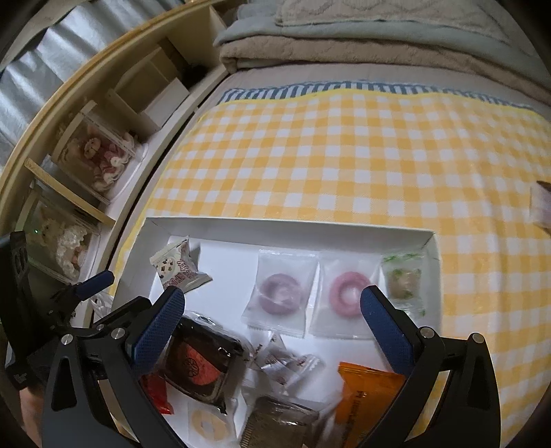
<question>Estimate how far from the lens pixel column 397, row 360 is. Give it in inches.</question>
<answer>Looks like 2.4 inches.</answer>
<question>How far back from the lens is pixel column 180, row 54 (inches)?</question>
<answer>Maybe 23.0 inches.</answer>
<question>How far from the camera would you say pixel column 156, row 95 is (inches)?</question>
<answer>It's 17.7 inches away.</answer>
<question>Report the depth value at pixel column 108, row 252. Give it in inches.</question>
<answer>Depth: 13.3 inches.</answer>
